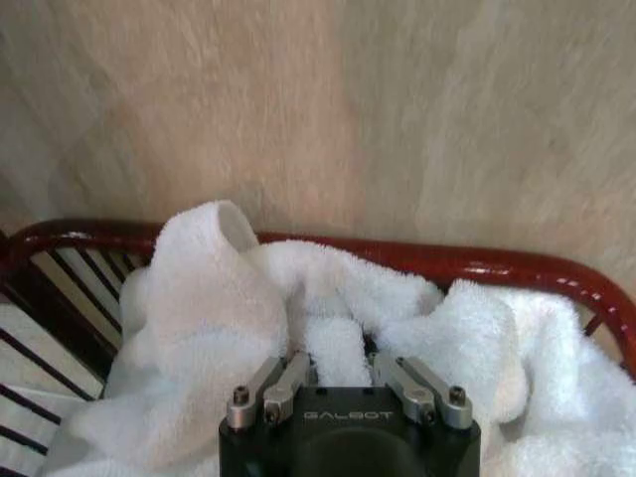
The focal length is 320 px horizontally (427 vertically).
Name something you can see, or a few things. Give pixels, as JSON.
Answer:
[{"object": "towel", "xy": [205, 293]}]

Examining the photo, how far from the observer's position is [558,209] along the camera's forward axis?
17.3cm

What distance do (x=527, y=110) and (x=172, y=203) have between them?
213mm

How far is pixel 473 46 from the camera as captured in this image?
13.7 cm

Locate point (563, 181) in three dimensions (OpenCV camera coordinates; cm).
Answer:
(12.5, -2.4, 16.4)

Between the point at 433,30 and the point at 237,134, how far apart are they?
109mm

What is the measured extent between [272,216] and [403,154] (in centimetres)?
8.8

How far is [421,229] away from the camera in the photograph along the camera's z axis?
19.7 centimetres

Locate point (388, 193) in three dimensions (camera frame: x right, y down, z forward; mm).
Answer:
(39, -23, 189)

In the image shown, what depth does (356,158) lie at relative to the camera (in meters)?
0.18

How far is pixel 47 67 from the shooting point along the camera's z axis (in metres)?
0.18

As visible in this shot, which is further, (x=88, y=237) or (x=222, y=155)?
(x=88, y=237)

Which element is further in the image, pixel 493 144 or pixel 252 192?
pixel 252 192

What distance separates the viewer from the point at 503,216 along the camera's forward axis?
182 millimetres

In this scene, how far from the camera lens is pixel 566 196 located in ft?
0.55

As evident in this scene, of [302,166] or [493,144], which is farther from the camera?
[302,166]

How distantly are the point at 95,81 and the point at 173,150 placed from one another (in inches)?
1.87

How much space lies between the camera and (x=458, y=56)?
140 millimetres
